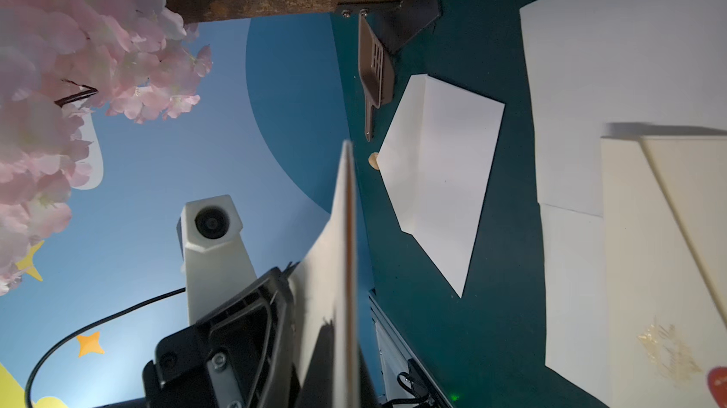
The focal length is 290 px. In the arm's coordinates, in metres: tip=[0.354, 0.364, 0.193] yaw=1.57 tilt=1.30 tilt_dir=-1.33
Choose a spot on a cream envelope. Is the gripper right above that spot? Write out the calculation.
Cream envelope: pixel (673, 180)
Going straight down, the gripper lands at: (710, 224)
Offset right in the picture ≈ -0.019 m
Offset up in the picture ≈ 0.009 m
Picture right, in the arm's axes = (cos(yaw), sin(yaw)) = (cos(1.57), sin(1.57)) = (0.001, 1.000)
Picture up, in the arm's axes = (-sin(yaw), cos(yaw)) = (-1.000, 0.001)
Move = offset right · picture right + offset up · picture up = -0.019 · (0.001, 1.000) + 0.009 · (-1.000, 0.001) = (-0.009, -0.019) m
Target = tip + move = (0.354, 0.364) + (-0.009, -0.019) = (0.345, 0.345) m
Distance to move = √((-0.009)² + (-0.019)²) = 0.021 m
Lined up (within 0.02 m)? 0.021 ≥ 0.02, so no
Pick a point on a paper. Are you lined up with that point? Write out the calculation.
Paper: pixel (441, 137)
Going straight down, the gripper lands at: (710, 224)
Offset right in the picture ≈ -0.187 m
Offset up in the picture ≈ -0.067 m (as if seen from straight overhead; perspective puts the point's pixel above the landing spot)
Picture right, in the arm's axes = (cos(yaw), sin(yaw)) = (cos(1.57), sin(1.57)) = (0.001, 1.000)
Picture up, in the arm's axes = (-sin(yaw), cos(yaw)) = (-1.000, 0.001)
Move = offset right · picture right + offset up · picture up = -0.187 · (0.001, 1.000) + (-0.067) · (-1.000, 0.001) = (0.067, -0.187) m
Target = tip + move = (0.354, 0.364) + (0.067, -0.187) = (0.421, 0.177) m
Distance to move = √(0.067² + (-0.187)²) = 0.199 m
Lined up (within 0.02 m)? 0.199 ≥ 0.02, so no
